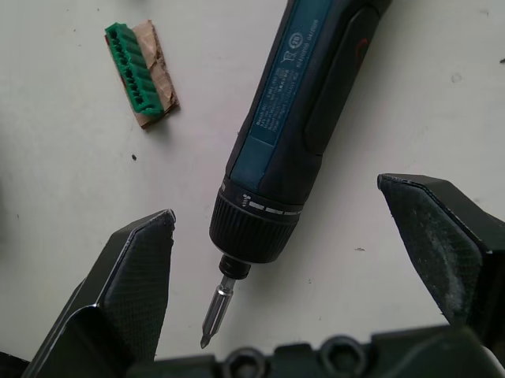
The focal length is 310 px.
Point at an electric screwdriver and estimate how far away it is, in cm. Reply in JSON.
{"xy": [304, 125], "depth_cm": 11.6}
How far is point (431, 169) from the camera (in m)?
0.132
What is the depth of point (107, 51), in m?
0.161
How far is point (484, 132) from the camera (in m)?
0.126
